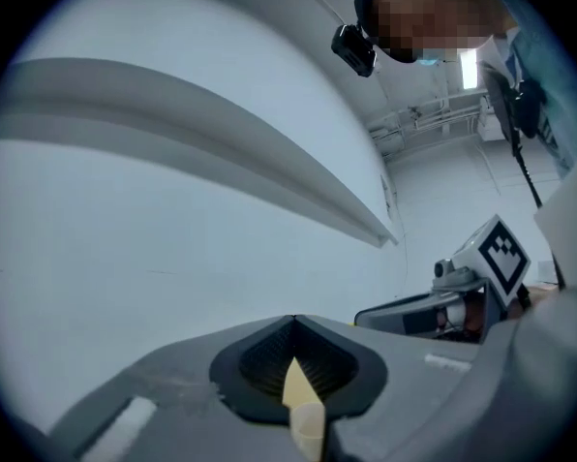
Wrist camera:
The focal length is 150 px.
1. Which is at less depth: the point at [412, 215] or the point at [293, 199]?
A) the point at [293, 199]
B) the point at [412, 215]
A
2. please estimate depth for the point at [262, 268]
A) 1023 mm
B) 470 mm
B
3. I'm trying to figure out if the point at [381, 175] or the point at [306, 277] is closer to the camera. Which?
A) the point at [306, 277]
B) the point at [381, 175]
A
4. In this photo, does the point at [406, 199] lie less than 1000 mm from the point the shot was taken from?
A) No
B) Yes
A
